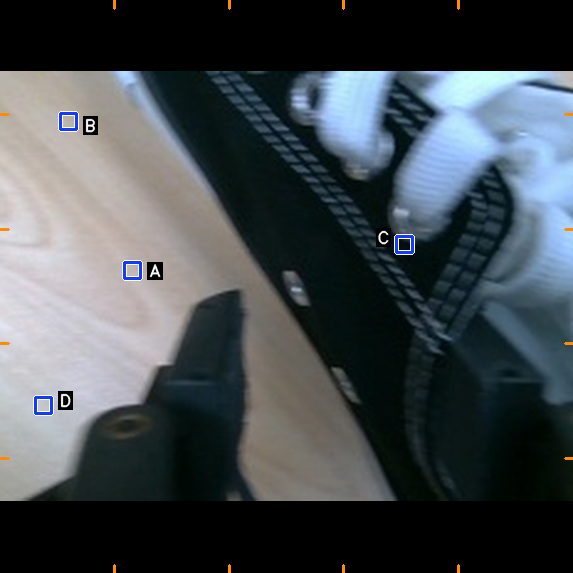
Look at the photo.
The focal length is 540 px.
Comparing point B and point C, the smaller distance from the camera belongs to point C.
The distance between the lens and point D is 152 millimetres.
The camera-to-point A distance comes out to 157 millimetres.
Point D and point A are 46 millimetres apart.
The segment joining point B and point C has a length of 109 millimetres.
